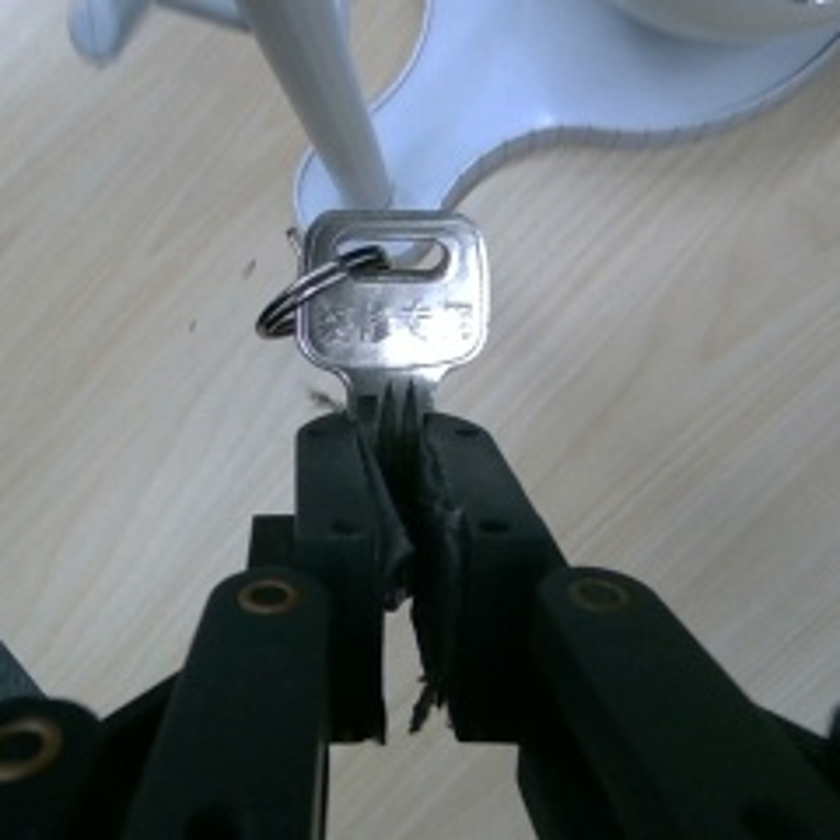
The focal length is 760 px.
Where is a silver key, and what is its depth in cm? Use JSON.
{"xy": [390, 327], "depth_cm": 12.0}
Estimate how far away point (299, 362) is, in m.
0.312
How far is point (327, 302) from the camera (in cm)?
11.8
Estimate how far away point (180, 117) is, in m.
0.327
